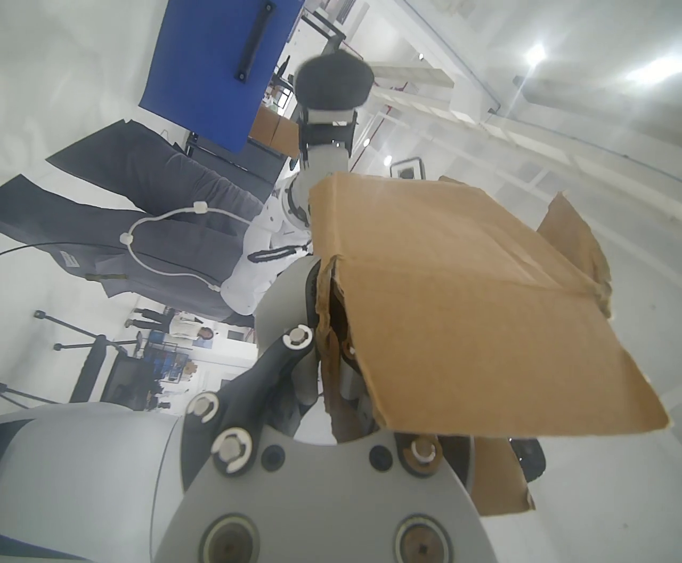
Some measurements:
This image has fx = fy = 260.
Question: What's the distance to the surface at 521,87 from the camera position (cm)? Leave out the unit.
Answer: 482.4

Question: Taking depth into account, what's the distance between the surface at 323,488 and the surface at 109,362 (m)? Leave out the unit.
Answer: 2.840

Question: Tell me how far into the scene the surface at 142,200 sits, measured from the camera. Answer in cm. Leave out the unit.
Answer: 72.3

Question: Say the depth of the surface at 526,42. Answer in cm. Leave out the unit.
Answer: 426.7

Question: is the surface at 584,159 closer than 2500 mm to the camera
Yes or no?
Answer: No

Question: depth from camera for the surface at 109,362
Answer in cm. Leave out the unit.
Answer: 207.2

